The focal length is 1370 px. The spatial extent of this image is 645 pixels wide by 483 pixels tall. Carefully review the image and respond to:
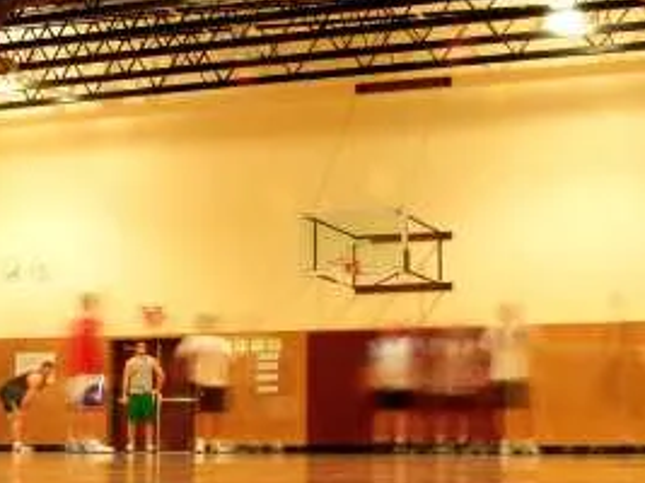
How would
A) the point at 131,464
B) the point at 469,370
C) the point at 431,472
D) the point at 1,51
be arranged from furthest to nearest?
the point at 469,370 > the point at 1,51 > the point at 131,464 > the point at 431,472

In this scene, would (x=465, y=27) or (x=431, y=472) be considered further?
(x=465, y=27)

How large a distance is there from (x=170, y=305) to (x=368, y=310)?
3602mm

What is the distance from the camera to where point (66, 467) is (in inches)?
493

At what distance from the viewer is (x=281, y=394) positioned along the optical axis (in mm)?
23725

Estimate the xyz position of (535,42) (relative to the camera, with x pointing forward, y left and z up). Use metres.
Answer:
(22.27, -3.45, 3.22)

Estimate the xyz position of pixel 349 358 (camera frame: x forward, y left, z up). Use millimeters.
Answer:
(23471, -460, -2019)

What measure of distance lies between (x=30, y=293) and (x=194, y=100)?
470cm

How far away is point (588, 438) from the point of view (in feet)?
72.7

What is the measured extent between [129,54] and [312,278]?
4998 millimetres

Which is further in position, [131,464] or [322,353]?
[322,353]

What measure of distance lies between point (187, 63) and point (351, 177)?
342 cm

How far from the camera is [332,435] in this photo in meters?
23.7

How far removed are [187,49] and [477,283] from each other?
20.0 ft

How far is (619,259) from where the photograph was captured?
21.9m

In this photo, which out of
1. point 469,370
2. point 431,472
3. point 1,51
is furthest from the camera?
point 469,370

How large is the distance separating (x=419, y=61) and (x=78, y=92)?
6.38 metres

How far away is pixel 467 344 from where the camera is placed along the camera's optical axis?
896 inches

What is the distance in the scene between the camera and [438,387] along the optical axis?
22956 millimetres

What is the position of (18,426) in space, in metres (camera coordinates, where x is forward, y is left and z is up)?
(23.06, 5.14, -3.13)

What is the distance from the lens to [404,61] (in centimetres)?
2322

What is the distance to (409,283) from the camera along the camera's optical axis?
2319 cm

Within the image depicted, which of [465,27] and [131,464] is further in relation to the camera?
[465,27]
